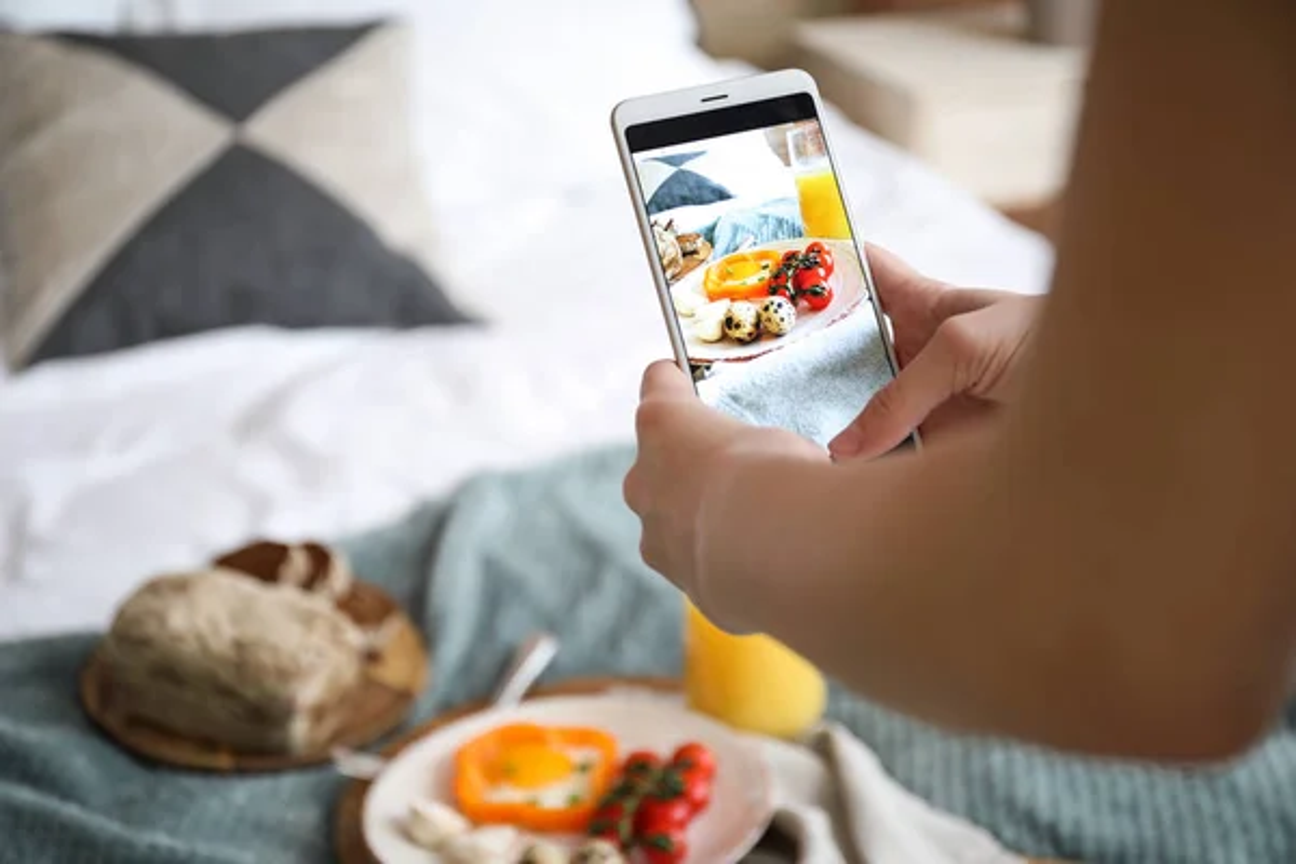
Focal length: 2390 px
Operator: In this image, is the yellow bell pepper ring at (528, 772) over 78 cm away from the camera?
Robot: yep
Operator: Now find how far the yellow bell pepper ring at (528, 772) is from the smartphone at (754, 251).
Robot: 36.9 cm
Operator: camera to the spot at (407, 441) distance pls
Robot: 176.8 cm
